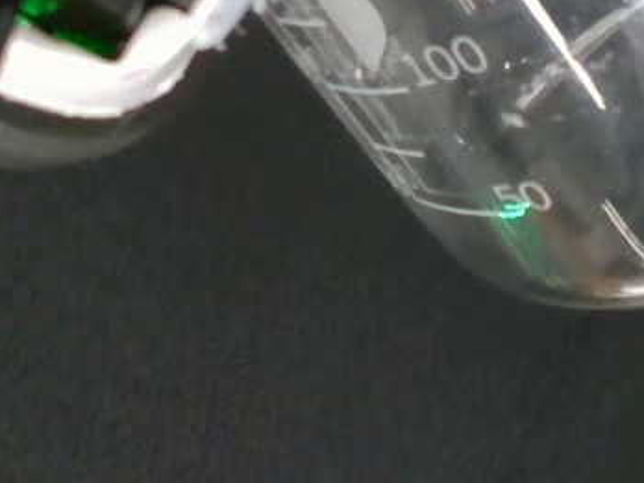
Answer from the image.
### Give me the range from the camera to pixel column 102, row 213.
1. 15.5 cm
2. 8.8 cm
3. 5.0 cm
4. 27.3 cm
4

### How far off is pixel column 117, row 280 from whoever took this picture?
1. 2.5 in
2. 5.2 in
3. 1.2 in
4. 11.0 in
4

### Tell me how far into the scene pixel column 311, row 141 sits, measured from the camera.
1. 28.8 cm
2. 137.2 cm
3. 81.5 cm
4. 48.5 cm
1

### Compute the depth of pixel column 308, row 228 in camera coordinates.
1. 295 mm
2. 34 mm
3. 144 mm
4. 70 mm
1

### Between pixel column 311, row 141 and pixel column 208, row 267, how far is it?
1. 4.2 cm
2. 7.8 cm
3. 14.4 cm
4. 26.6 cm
1

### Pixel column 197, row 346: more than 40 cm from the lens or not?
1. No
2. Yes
1

